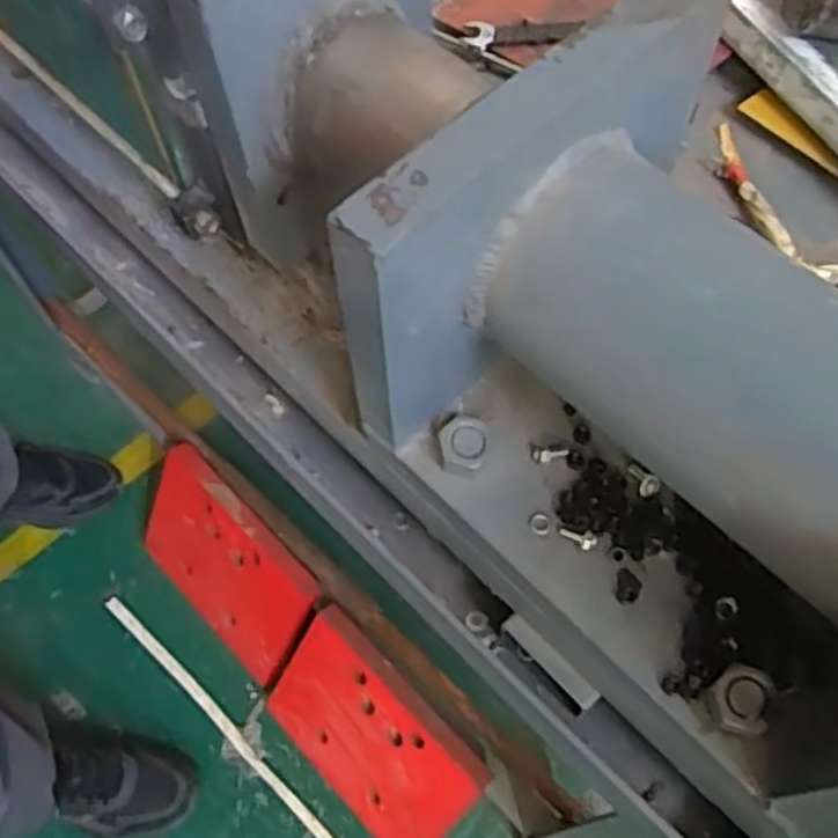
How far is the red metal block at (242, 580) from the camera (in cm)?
113.1
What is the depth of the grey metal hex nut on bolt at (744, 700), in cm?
36.1
